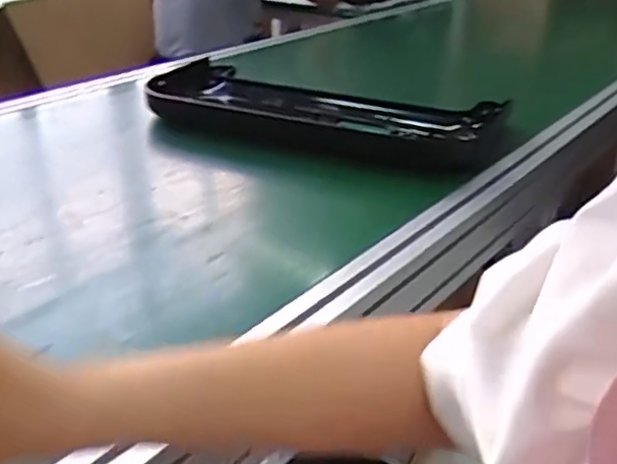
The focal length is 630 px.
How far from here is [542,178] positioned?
2.488 ft

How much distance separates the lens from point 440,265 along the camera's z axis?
2.055 feet

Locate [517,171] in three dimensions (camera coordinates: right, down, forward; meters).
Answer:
(0.245, -0.071, 0.737)

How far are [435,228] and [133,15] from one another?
1.148 metres

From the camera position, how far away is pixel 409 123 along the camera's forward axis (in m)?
0.826

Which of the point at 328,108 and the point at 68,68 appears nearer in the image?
the point at 328,108

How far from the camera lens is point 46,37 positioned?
1473 mm

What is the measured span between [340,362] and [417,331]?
0.167 ft

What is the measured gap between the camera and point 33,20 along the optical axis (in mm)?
1446

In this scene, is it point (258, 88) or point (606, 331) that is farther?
point (258, 88)

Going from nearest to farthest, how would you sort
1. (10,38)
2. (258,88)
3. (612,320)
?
1. (612,320)
2. (258,88)
3. (10,38)

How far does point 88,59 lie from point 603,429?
5.118 feet

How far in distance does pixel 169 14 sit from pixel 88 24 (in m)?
0.191

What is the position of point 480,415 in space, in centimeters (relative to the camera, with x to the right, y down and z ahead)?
(7.1, 7.6, 26.6)

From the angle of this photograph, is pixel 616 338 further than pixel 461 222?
No

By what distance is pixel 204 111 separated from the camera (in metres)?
0.796

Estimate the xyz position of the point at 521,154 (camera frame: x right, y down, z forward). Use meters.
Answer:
(0.260, -0.095, 0.767)

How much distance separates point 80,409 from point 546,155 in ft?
2.158

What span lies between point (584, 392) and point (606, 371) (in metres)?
0.010

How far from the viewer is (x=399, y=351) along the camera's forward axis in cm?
36.4

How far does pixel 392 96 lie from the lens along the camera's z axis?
6.571 feet

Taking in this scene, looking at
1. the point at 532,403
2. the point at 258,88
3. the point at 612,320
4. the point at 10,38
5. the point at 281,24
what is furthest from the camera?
the point at 281,24

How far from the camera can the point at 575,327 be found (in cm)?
19.3
